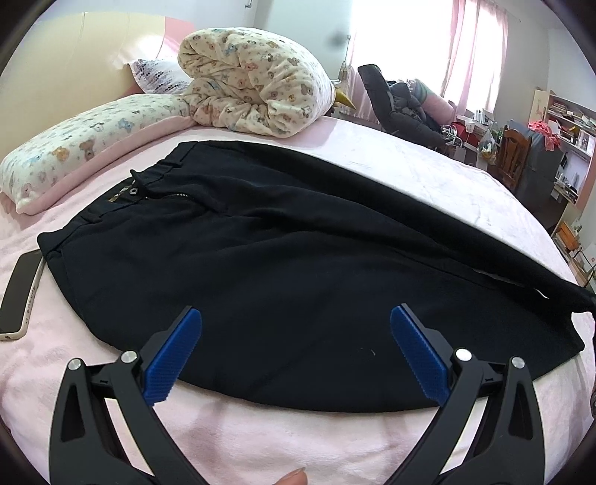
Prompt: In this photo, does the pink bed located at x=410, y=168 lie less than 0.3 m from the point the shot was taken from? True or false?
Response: false

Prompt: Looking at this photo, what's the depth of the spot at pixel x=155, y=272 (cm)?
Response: 18.3 cm

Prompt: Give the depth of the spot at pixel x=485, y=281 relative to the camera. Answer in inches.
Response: 9.9 in

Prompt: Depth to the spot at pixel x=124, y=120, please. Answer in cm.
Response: 34.2 cm

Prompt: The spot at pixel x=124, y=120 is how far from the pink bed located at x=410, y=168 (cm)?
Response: 78.7 cm

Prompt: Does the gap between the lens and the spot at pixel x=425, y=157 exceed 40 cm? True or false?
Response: true

